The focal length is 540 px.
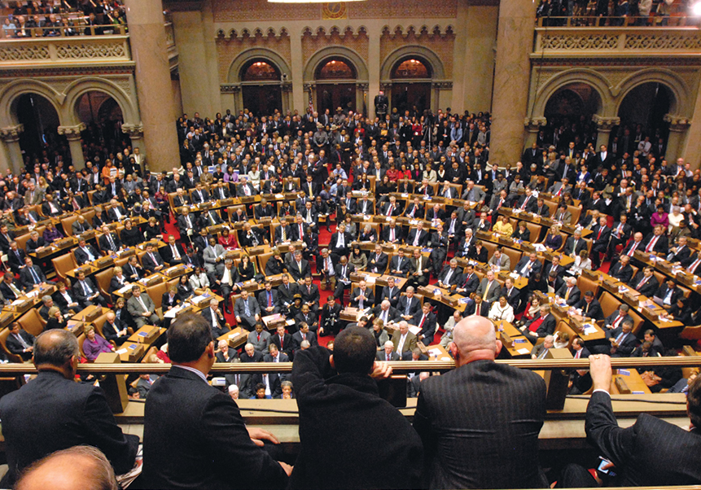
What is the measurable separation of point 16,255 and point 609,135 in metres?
18.8

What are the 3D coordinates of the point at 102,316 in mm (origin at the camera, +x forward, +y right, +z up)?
(10449, -4779, -1375)

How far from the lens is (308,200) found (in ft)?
50.6

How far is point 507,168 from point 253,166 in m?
8.30

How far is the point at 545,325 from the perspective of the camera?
10.0 metres

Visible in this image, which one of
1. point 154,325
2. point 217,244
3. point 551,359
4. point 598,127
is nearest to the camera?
point 551,359

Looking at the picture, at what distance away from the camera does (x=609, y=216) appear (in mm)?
15077

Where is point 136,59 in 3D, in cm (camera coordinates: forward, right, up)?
(1774, -700, 605)

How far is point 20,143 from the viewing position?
72.6ft

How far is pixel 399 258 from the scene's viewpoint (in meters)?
12.5

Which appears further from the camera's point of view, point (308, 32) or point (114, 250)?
point (308, 32)

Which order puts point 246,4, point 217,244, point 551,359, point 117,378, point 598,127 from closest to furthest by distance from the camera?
point 551,359
point 117,378
point 217,244
point 598,127
point 246,4

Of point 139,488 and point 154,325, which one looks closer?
point 139,488

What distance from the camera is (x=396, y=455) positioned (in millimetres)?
2241

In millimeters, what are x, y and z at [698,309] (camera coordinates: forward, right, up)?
(10305, 6599, -1229)

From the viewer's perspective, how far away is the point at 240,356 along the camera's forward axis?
979cm

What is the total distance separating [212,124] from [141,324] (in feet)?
43.2

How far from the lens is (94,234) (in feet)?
44.2

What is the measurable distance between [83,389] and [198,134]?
19338 mm

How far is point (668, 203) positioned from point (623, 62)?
19.3 feet

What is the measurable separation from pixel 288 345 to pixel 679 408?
24.9 feet

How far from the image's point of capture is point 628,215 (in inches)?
558

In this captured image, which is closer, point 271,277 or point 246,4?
point 271,277
